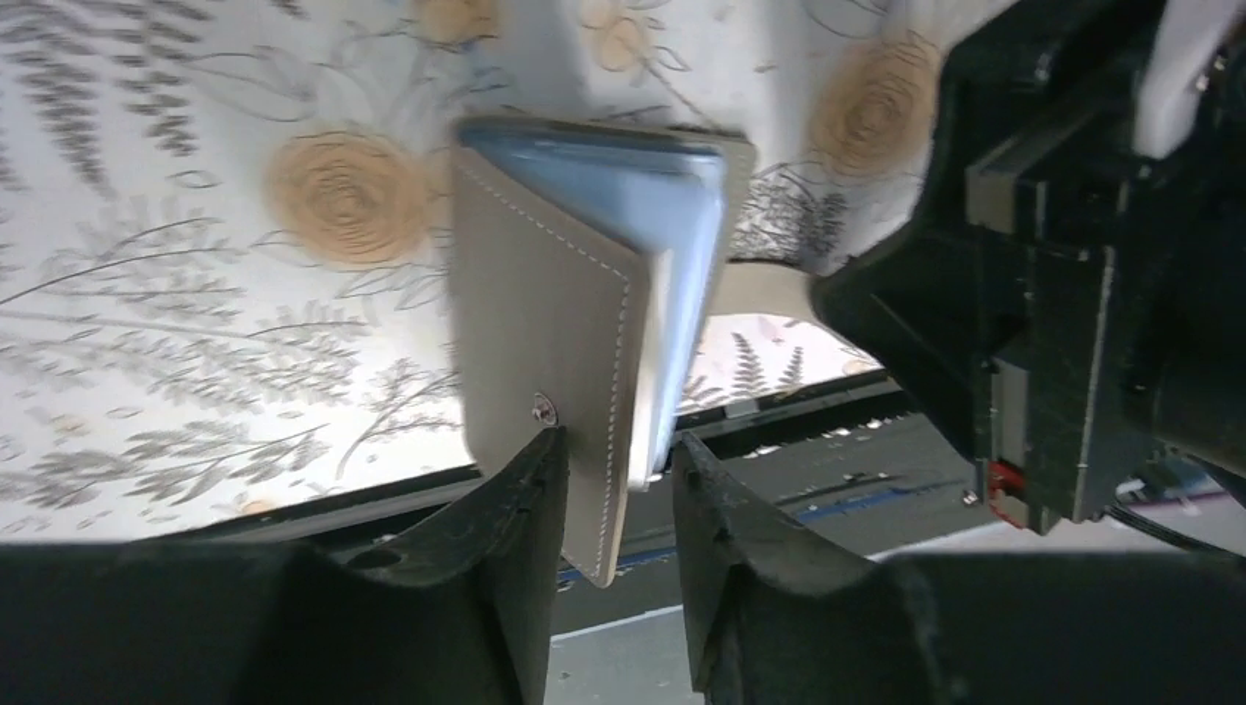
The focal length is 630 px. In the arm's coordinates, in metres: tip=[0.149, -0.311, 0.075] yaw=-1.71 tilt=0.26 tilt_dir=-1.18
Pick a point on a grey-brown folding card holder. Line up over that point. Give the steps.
Grey-brown folding card holder: pixel (585, 223)
Spot straight below the gripper: (616, 438)
Gap right in the picture: about -0.003 m
Gap up in the picture: about 0.047 m
Picture right, in the arm's axes = (cos(yaw), sin(yaw)) = (cos(-1.71), sin(-1.71)) = (-0.139, -0.990)
Picture up, in the arm's axes = (-sin(yaw), cos(yaw)) = (0.990, -0.139)
Move = gap right * picture right + gap up * picture up = -0.003 * (-0.139, -0.990) + 0.047 * (0.990, -0.139) = (0.047, -0.004) m
Goal = tip + move = (0.149, -0.311) + (0.047, -0.004) = (0.196, -0.315) m
Length of the move = sqrt(0.047^2 + (-0.004)^2) = 0.047 m
Lined up before the move (within 0.02 m)? 0.047 >= 0.02, so no
